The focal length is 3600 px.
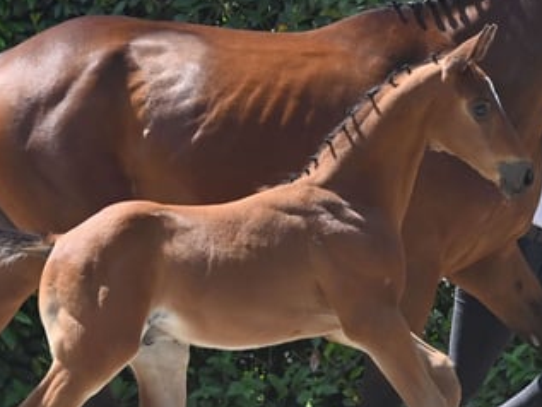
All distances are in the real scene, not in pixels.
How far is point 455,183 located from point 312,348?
344cm

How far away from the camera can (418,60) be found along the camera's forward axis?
12051 mm

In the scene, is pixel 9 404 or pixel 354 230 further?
pixel 9 404

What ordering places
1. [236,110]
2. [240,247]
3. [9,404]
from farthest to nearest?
[9,404], [236,110], [240,247]

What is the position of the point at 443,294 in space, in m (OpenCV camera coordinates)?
(0.73, 0.38, 15.13)

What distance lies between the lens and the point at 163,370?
10.9 m

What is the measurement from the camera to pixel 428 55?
12.0 m

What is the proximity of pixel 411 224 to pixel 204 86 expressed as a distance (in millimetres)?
903

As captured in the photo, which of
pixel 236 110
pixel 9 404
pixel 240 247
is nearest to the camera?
pixel 240 247

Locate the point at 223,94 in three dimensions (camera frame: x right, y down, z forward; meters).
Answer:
(-0.16, -0.36, 12.03)

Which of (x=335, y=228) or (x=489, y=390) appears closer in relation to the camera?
(x=335, y=228)

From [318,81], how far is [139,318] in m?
2.26

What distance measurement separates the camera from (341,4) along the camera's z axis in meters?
15.0

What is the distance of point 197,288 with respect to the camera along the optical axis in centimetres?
1011

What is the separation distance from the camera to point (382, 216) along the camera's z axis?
1043 cm

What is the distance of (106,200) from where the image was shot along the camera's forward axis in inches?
473

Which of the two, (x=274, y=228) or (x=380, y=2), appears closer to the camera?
(x=274, y=228)

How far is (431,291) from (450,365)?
4.08 ft

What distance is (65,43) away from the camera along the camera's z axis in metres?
12.3

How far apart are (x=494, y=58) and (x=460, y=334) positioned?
1274 millimetres

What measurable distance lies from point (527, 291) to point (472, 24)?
3.07ft

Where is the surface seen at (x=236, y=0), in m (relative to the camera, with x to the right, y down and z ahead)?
(-0.15, -0.86, 15.33)

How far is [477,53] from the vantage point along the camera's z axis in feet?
34.4
